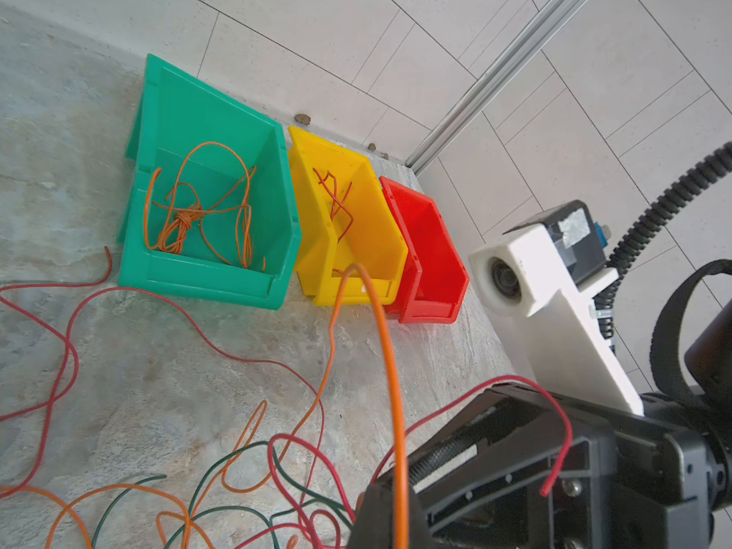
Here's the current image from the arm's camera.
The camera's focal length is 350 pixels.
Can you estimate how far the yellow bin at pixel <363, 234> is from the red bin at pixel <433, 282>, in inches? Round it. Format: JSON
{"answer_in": 5}

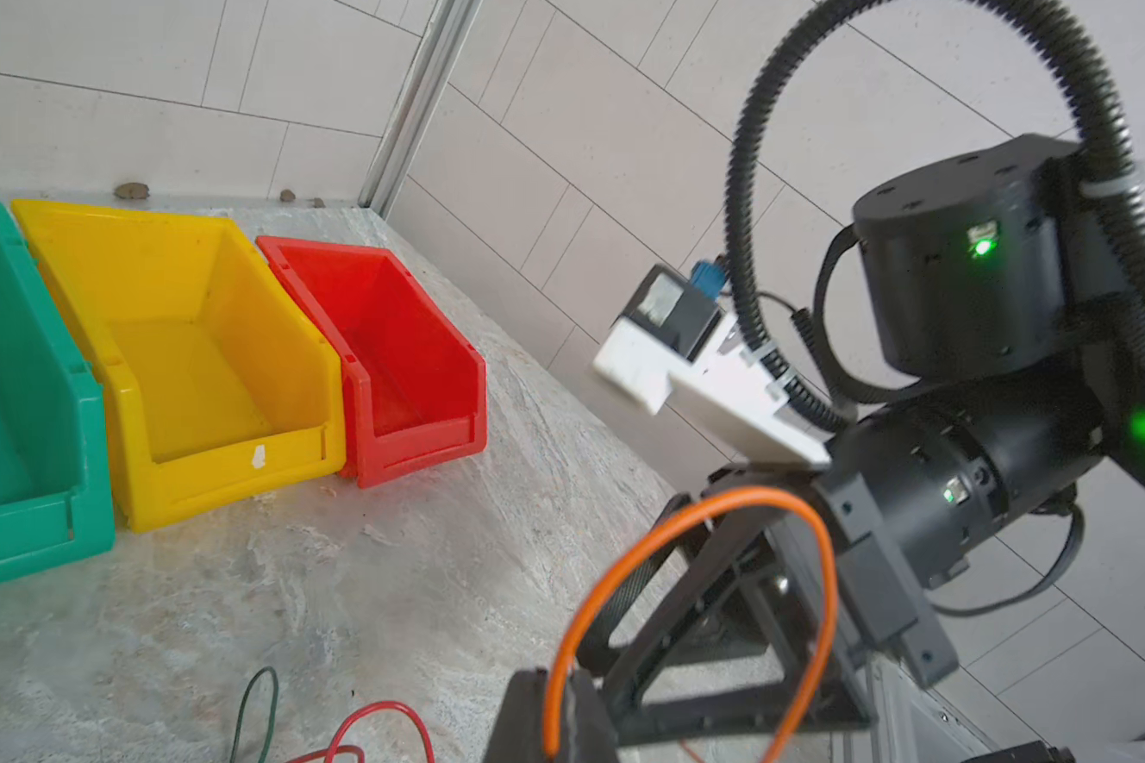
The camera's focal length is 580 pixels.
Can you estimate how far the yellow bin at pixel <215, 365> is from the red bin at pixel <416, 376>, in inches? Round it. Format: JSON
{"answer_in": 6}

